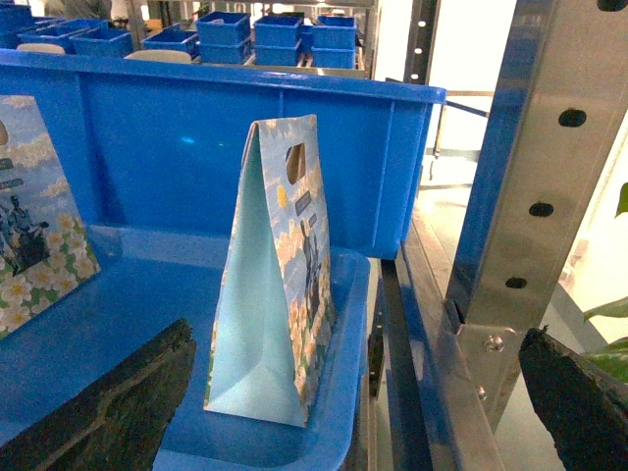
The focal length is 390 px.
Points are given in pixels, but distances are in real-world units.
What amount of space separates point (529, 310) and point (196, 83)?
12.91 inches

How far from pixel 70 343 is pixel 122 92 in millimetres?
230

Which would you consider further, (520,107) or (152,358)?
(520,107)

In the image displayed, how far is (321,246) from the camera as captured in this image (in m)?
0.276

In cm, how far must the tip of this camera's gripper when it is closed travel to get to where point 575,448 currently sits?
5.2

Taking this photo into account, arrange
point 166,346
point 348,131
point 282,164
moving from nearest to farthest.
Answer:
point 166,346 → point 282,164 → point 348,131

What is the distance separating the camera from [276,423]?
22.5 centimetres

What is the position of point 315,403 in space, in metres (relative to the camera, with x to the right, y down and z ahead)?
(-0.003, 0.098, 0.241)

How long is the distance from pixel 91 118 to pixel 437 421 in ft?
1.286

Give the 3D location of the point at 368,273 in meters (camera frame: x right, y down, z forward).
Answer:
(0.041, 0.026, 0.342)

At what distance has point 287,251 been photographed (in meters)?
0.196

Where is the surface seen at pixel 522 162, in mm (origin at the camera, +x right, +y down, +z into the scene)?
(107, -43, 208)

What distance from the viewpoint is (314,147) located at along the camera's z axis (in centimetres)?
26.8

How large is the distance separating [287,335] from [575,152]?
0.178 metres

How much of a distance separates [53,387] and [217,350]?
0.124m

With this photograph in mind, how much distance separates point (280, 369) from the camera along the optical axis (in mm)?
226

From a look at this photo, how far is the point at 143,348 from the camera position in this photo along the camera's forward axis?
8.5cm

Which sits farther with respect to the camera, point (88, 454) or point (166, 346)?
point (166, 346)

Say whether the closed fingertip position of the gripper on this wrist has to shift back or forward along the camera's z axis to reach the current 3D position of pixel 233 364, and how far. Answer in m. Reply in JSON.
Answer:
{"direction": "forward", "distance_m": 0.117}

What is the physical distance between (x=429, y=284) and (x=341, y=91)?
0.184 meters

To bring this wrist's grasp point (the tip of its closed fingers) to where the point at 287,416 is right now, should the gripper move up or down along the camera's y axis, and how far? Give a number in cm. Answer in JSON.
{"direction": "down", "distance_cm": 7.6}

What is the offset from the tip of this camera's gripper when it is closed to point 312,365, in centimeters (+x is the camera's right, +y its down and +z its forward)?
(-1.4, 5.3, 14.3)

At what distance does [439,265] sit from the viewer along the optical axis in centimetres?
43.1

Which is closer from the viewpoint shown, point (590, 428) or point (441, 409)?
point (590, 428)

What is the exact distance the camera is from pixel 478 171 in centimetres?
25.4

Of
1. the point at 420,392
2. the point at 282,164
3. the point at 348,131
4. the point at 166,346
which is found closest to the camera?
the point at 166,346

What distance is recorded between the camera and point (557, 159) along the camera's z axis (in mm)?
204
